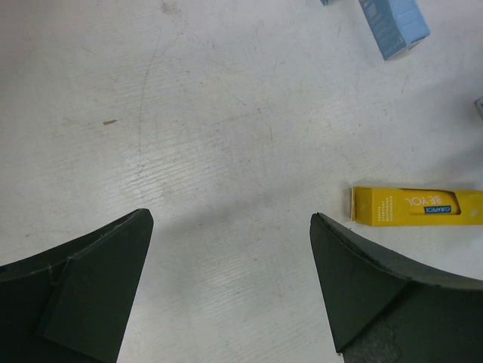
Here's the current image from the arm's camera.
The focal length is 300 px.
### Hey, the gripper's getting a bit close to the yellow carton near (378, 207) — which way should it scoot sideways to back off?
Left

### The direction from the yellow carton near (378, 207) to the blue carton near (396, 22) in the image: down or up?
Up

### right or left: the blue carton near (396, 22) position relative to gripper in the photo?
Right

